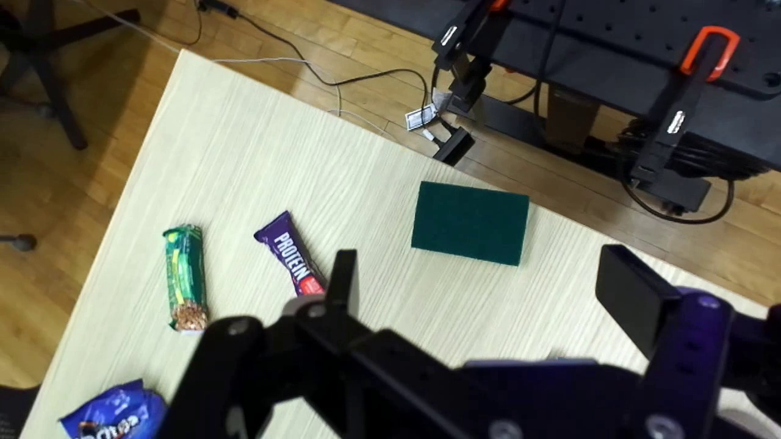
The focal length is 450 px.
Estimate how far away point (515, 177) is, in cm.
115.7
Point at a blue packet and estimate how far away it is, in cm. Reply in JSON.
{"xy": [119, 411], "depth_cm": 53.7}
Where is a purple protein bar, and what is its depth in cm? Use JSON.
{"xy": [291, 253], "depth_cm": 48.9}
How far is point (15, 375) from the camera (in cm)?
171.6
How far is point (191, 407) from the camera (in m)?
0.081
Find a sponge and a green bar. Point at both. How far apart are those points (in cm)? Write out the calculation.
Sponge: pixel (470, 224), depth: about 43.8 cm
Green bar: pixel (184, 278), depth: about 53.7 cm
Offset in the image plane: about 33.5 cm
Depth offset = 53.7 - 43.8 = 9.9 cm
Straight-line distance = sqrt(offset in the image plane^2 + depth offset^2) = sqrt(33.5^2 + 9.9^2) = 34.9 cm
